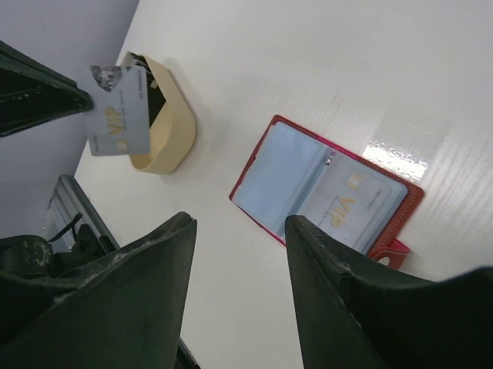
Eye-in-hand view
Query: Need to know how long the pale VIP credit card at (x=117, y=123) is before moving on. (Unit: cm) Leave out the unit.
Result: 7.9
Query: What's the camera depth reading for the card holder at (x=296, y=172), in cm? Leave out the unit.
Result: 27.7
Query: What's the minimum gripper opening that fits around the pale VIP credit card at (x=117, y=123), in cm? Leave out the unit.
Result: 4.9
